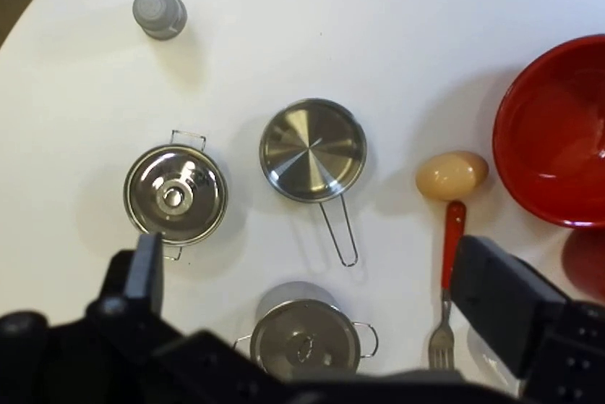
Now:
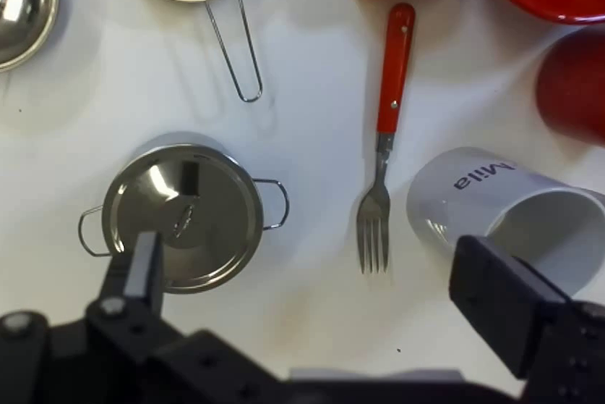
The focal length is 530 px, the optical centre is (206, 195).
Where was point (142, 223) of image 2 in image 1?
[276, 349]
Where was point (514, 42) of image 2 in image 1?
[541, 229]
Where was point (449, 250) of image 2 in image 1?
[497, 380]
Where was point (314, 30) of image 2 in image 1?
[393, 217]
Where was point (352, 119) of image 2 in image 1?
[422, 277]
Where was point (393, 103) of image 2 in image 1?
[452, 269]
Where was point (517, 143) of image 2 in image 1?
hidden
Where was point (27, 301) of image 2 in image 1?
hidden
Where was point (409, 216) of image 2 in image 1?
[469, 348]
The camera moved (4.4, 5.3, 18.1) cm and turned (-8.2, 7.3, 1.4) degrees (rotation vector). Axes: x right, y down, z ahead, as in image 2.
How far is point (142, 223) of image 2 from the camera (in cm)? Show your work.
Match in image 1: (276, 349)
Lens distortion: small
With the camera's turn undone = (276, 349) rotated by (8.2, -7.3, -1.4) degrees = (210, 268)
Disparity in x = 210 - 142 = 68 px
Pixels from centre = 210 - 206 = 4 px
Depth = (focal length × move right - pixels from centre × move ahead) / disparity = (530 × 4.4 - 4 × 18.1) / 68 = (2332 - 72.4) / 68 = 2259.6 / 68 = 33.2 cm
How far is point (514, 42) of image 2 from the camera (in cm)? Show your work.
Match in image 1: (541, 229)
Lens distortion: small
With the camera's turn undone = (541, 229) rotated by (8.2, -7.3, -1.4) degrees = (453, 146)
Disparity in y = 146 - 42 = 104 px
Pixels from centre = 146 - 195 = -49 px
Depth = (focal length × move down - pixels from centre × move ahead) / disparity = (530 × 5.3 - (-49) × 18.1) / 104 = (2809 - (-886.9)) / 104 = 3695.9 / 104 = 35.5 cm
